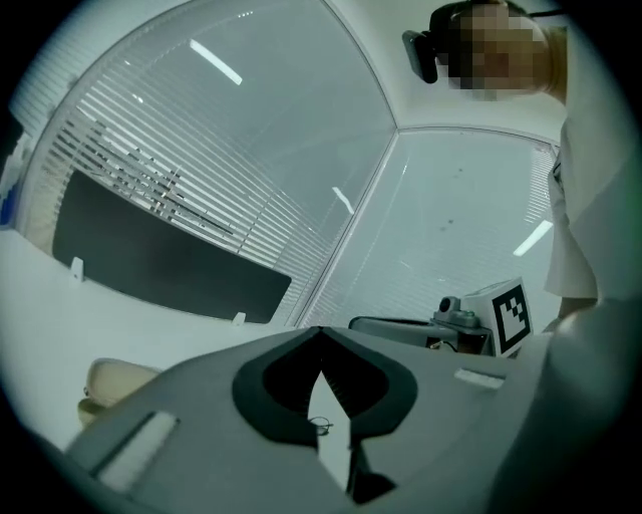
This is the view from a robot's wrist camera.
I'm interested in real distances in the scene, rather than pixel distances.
Between pixel (408, 236) and pixel (446, 212), the distance is 226 mm.
The estimated depth of pixel (196, 341) from the camera is 310 mm.
The depth of pixel (408, 236) exceeds that of pixel (223, 168) by 300 mm.
The camera depth at pixel (325, 160) is 600 mm.
The z-distance from the camera to pixel (215, 217) is 388 mm.
Of pixel (210, 332) and pixel (446, 212), the shallower in depth is pixel (210, 332).
The distance separating pixel (196, 341) and pixel (325, 160) is roughly 800 mm.
As the crow flies, pixel (215, 217) to pixel (223, 168) is 147 mm.
